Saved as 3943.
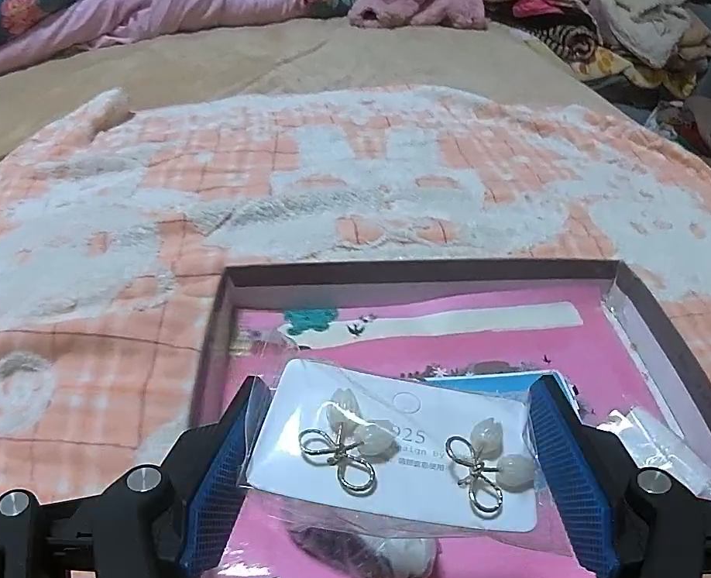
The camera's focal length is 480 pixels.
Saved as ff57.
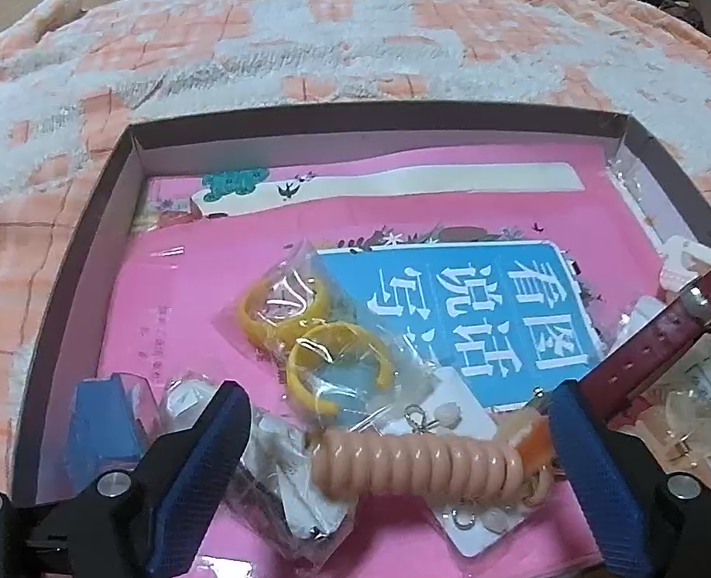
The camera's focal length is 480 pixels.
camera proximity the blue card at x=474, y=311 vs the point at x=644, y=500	The point at x=644, y=500
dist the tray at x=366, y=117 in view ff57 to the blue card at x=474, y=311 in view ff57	12.4 cm
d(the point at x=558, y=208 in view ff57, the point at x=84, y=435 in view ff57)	24.7 cm
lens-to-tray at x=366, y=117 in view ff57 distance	25.0 cm
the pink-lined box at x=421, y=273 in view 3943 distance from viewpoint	33.4 cm
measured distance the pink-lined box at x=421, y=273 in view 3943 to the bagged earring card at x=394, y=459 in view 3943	24.4 cm
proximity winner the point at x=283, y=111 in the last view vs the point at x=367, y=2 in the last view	The point at x=283, y=111 in the last view
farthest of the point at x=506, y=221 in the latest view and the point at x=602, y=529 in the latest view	The point at x=506, y=221 in the latest view
